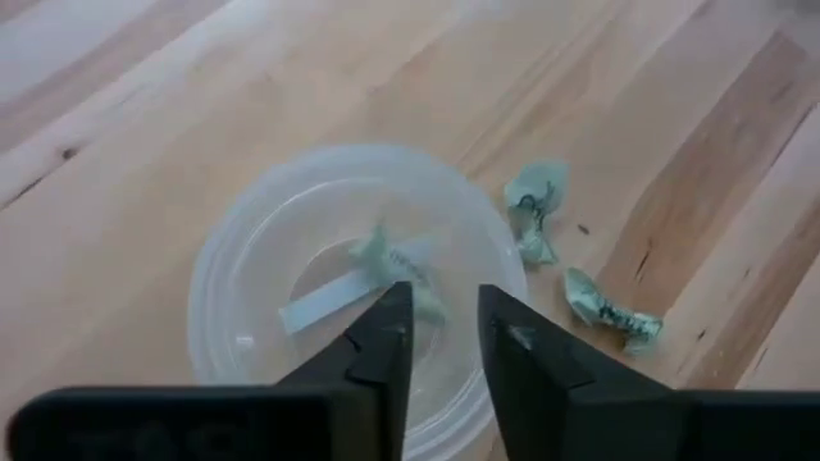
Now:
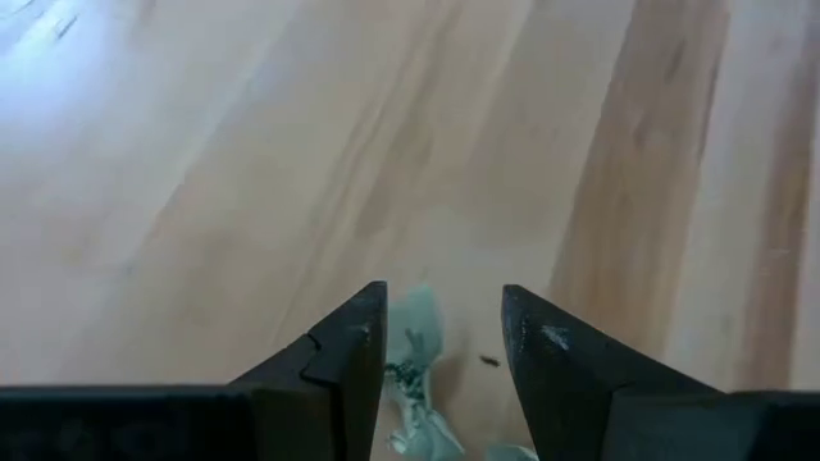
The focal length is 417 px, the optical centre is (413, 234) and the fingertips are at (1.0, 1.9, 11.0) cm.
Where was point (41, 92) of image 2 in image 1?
out of view
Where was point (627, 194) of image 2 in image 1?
[710, 166]
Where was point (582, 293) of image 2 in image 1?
[657, 213]
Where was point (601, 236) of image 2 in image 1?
[683, 184]
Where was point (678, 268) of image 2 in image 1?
[728, 224]
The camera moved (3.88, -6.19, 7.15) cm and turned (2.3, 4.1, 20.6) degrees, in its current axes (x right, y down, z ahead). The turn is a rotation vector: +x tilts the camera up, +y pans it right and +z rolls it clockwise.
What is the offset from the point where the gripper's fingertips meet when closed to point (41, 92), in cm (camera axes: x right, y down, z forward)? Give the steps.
Same point in image 1: out of view, so can't triangulate
Depth ≈ 15.3 cm
Right of the camera ≈ -13.8 cm
Down from the camera ≈ -5.3 cm
From the fingertips = (right, down, depth) - fingertips = (-13.8, -5.3, 15.3) - (1.0, 1.9, 11.0) = (-14.8, -7.2, 4.3) cm
Between the fingers? no
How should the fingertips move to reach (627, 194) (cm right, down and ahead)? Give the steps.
Same point in image 1: (710, 166)
Lens distortion: small
Corrected for the turn = (710, 166) rotated by (-2.3, -4.1, -20.6) degrees = (628, 96)
Parallax in y = 96 - 194 = -98 px
Pixels from centre = 96 - 234 = -138 px
Depth = (focal length · move down - pixels from centre · move ahead) / parallax = (417 · (-6.19) - (-138) · 7.15) / (-98) = (-2581.23 - (-986.7)) / (-98) = -1594.53 / (-98) = 16.3 cm
Right of the camera = (x - centre x) · depth / focal length = (627 - 413) · 16.3 / 417 = 8.4 cm
Down from the camera = (y - centre y) · depth / focal length = (194 - 234) · 16.3 / 417 = -1.6 cm
From the fingertips = (right, down, depth) - fingertips = (8.4, -1.6, 16.3) - (1.0, 1.9, 11.0) = (7.4, -3.5, 5.3) cm
Between the fingers? no
